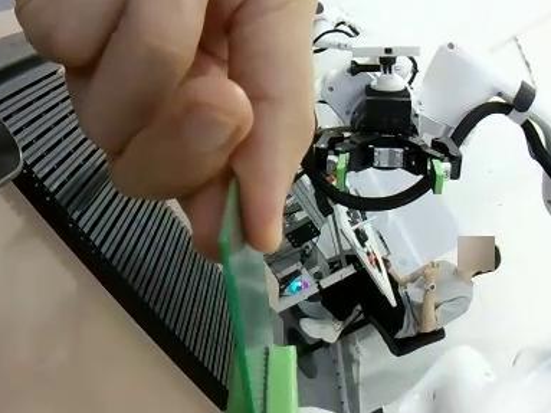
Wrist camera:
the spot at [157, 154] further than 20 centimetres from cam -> no
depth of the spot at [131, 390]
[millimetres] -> 414
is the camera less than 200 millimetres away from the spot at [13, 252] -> no
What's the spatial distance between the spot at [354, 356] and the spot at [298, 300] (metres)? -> 1.574
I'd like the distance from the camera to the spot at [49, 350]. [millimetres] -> 354
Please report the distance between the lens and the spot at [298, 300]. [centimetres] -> 284.0
